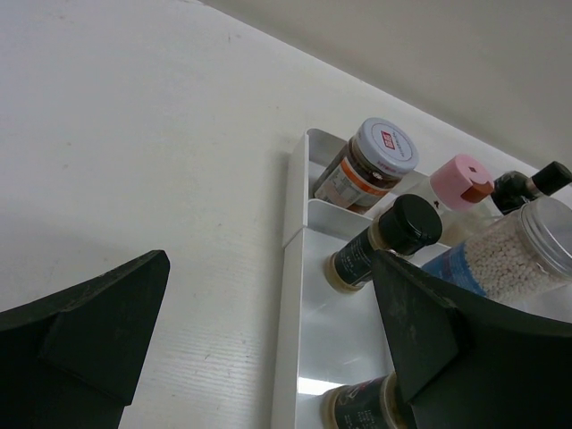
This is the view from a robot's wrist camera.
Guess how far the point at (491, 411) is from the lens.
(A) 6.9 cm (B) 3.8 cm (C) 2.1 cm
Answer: (A) 6.9 cm
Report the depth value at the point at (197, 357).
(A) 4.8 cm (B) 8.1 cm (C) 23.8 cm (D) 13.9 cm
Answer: (C) 23.8 cm
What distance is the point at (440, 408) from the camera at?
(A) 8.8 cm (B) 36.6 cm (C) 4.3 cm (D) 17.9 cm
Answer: (A) 8.8 cm
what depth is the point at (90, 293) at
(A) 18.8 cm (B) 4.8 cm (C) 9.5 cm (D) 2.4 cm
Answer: (C) 9.5 cm
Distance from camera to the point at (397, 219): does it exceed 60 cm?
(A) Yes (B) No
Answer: (B) No
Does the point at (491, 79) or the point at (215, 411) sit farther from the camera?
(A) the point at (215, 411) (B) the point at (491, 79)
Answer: (B) the point at (491, 79)
